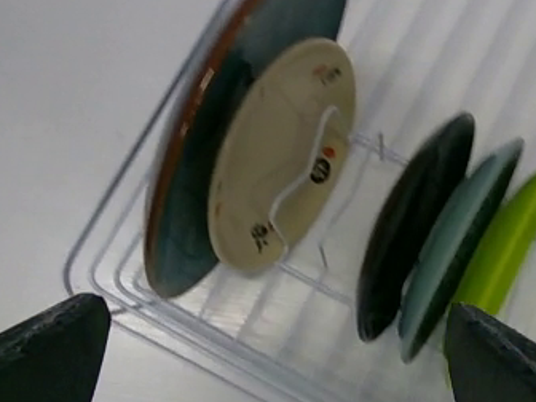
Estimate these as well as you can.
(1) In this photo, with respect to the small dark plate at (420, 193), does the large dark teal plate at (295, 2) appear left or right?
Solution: left
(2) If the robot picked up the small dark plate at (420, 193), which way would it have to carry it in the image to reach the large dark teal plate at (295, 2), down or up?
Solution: up
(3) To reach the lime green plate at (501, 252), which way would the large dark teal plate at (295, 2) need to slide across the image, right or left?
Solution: right
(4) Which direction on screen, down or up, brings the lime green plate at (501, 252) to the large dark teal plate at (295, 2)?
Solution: up
